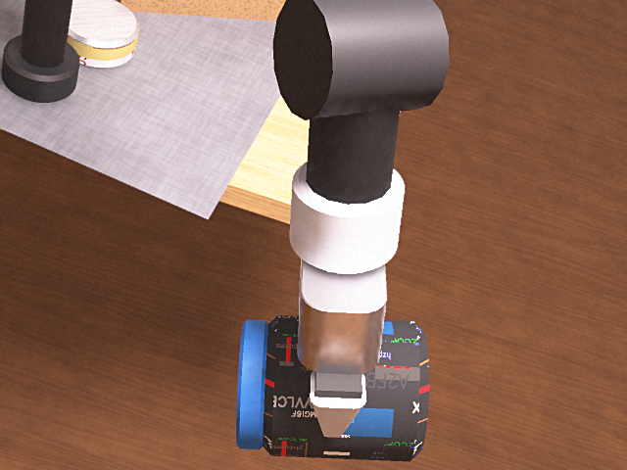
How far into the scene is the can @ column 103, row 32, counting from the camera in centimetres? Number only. 111.0
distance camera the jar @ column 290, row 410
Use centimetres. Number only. 58.9
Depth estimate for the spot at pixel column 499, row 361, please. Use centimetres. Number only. 189.8
